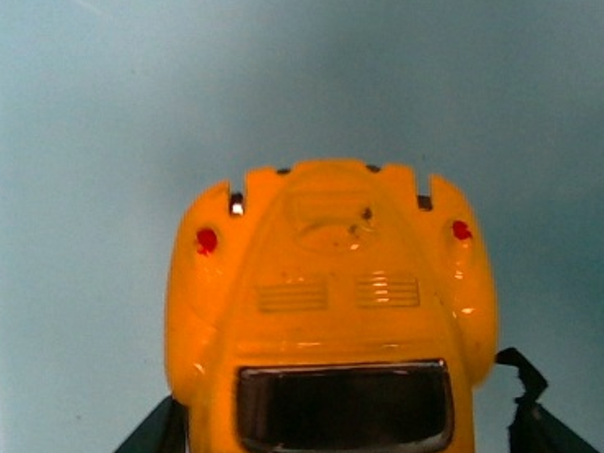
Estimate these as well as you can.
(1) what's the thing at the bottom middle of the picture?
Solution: it's an orange toy car.
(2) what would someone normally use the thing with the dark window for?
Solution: it's normally used for playing, like pretending to drive it around.
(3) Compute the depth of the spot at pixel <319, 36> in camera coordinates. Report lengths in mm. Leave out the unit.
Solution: 181
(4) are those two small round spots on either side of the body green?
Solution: no, they're red.
